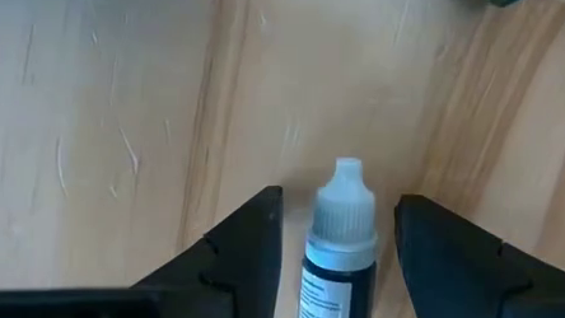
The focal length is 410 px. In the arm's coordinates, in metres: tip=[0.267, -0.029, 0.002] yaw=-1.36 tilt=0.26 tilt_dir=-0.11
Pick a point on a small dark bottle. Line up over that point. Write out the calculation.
Small dark bottle: pixel (342, 238)
Spot straight below the gripper: (343, 206)
Offset right in the image ≈ -0.002 m
Offset up in the image ≈ -0.006 m
Image right, in the arm's axes = (cos(yaw), sin(yaw)) = (cos(-1.36), sin(-1.36)) = (0.209, -0.978)
Image up, in the arm's axes = (-sin(yaw), cos(yaw)) = (0.978, 0.209)
Move = offset right × image right + offset up × image up = -0.002 × (0.209, -0.978) + (-0.006) × (0.978, 0.209) = (-0.006, 0.001) m
Goal = tip + move = (0.267, -0.029) + (-0.006, 0.001) = (0.261, -0.028) m
Distance to move = √((-0.006)² + 0.001²) = 0.006 m
Lined up before moving (within 0.02 m)? 0.006 < 0.02, so yes
